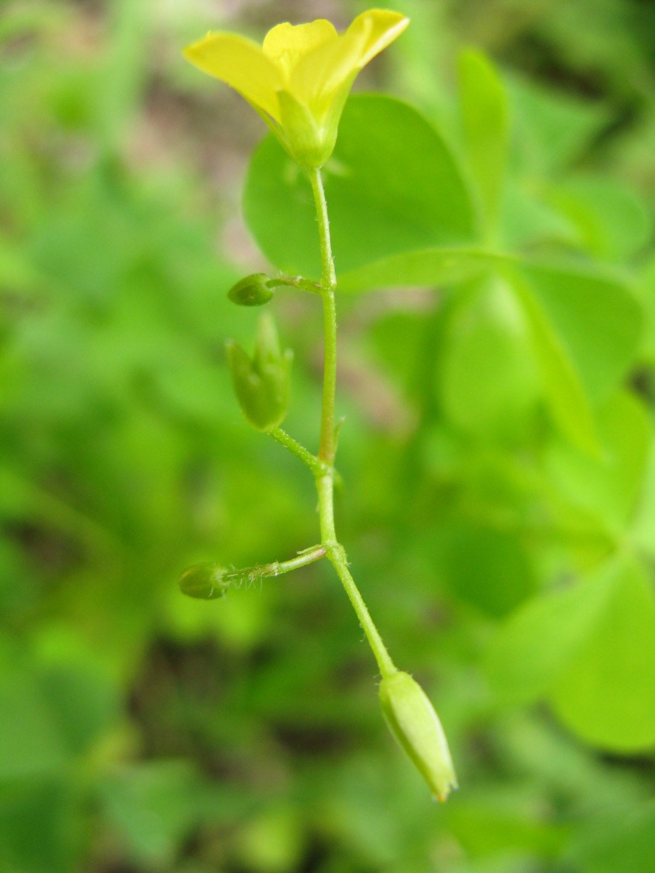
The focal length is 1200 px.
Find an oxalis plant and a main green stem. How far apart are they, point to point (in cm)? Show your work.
Oxalis plant: pixel (260, 382), depth ≈ 5.5 cm
Main green stem: pixel (330, 437), depth ≈ 5.9 cm
Offset across the image ≈ 0.4 cm
Depth offset = 5.9 − 5.5 = 0.4 cm
Straight-line distance = √(offset across the image² + depth offset²) = √(0.4² + 0.4²) = 0.6 cm
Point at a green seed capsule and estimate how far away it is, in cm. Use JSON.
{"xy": [418, 731], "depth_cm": 5.3}
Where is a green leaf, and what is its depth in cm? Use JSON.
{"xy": [361, 191], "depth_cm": 8.0}
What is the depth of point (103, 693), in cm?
10.4
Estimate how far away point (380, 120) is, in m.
0.073
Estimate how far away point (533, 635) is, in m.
0.080
